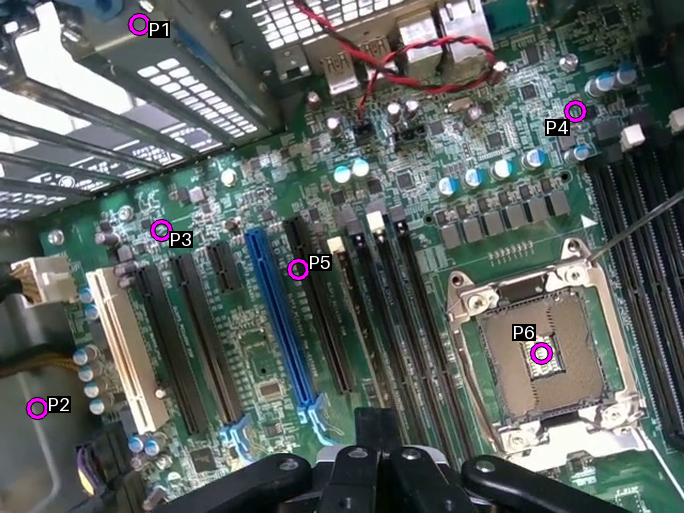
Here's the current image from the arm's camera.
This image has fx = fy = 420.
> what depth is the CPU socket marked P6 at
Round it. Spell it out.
twenty centimetres
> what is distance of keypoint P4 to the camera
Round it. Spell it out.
twenty centimetres
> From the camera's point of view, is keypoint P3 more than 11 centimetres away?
yes
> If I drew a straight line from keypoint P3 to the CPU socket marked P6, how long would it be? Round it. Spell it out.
twenty centimetres
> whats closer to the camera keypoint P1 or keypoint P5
keypoint P1
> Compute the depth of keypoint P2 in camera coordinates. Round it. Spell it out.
twenty centimetres
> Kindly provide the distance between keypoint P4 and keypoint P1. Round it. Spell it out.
nineteen centimetres
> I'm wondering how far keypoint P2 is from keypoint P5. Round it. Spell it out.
fourteen centimetres
